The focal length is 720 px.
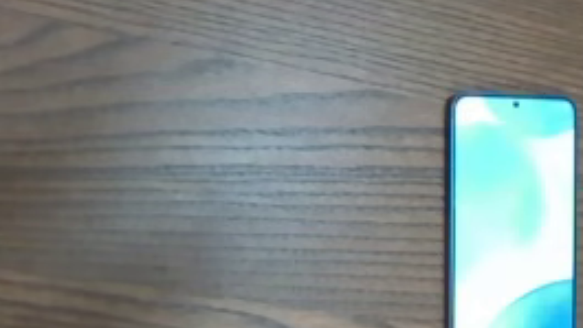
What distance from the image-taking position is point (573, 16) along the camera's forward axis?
0.409 metres

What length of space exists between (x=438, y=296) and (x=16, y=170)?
8.85 inches

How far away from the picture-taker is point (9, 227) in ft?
1.101

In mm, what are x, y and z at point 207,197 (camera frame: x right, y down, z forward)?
(-42, 17, 358)

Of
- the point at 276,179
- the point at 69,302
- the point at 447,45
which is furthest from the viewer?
the point at 447,45

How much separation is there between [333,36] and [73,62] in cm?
13.1

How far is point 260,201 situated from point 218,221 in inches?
0.92

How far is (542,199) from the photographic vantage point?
0.390m

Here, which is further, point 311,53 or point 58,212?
point 311,53

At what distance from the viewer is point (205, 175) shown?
0.358 meters

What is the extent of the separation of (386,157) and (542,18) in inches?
4.80

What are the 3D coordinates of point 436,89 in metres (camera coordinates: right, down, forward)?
(0.078, -0.040, 0.388)

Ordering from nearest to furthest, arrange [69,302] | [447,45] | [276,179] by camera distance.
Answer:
[69,302] → [276,179] → [447,45]

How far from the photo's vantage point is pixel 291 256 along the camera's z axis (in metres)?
0.366

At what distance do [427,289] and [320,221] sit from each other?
7.1 cm

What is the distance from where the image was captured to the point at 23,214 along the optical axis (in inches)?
13.27

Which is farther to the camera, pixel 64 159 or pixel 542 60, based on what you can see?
pixel 542 60

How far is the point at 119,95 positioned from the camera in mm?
350

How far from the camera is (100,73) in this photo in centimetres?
34.8

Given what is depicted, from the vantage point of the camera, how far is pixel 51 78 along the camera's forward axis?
34.3 cm

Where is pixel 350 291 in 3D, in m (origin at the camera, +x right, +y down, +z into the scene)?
(0.031, 0.067, 0.373)

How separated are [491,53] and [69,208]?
237 mm
